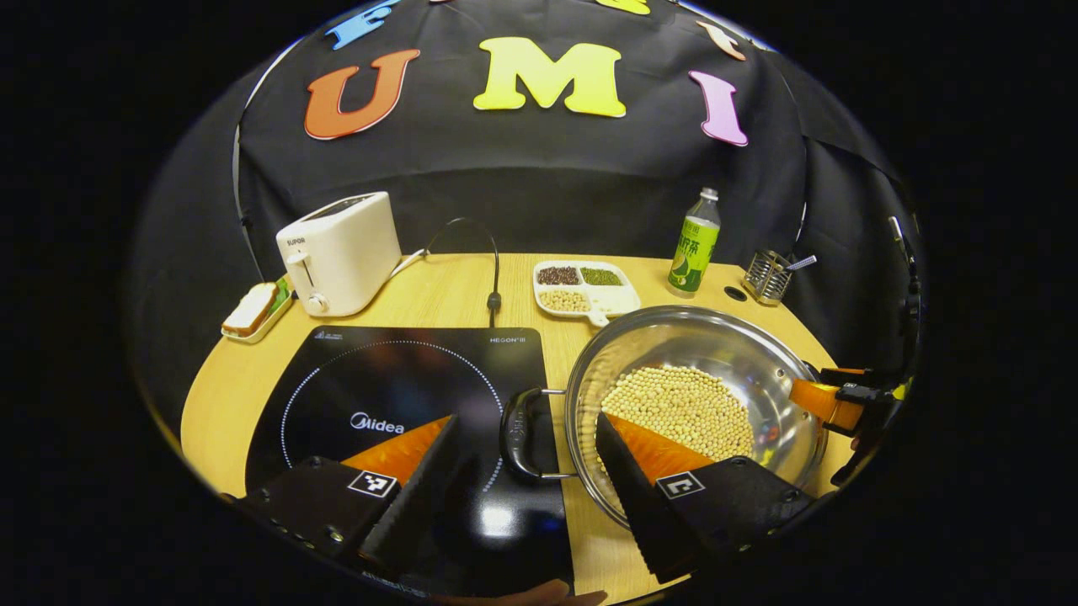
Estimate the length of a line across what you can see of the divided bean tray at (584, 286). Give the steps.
Physical size: about 15.9 cm
Edges: (533, 291), (638, 295)
Size in pixels = sqrt((638 - 533)^2 + (295 - 291)^2) = 105 px
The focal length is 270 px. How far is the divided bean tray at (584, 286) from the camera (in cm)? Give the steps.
Depth = focal length * physical size / size in pixels = 270 * 15.9 / 105 = 40.9 cm
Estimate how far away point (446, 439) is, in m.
0.119
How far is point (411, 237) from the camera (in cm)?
57.0
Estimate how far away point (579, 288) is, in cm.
38.7
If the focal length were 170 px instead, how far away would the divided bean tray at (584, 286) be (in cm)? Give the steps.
Depth = focal length * physical size / size in pixels = 170 * 15.9 / 105 = 25.7 cm
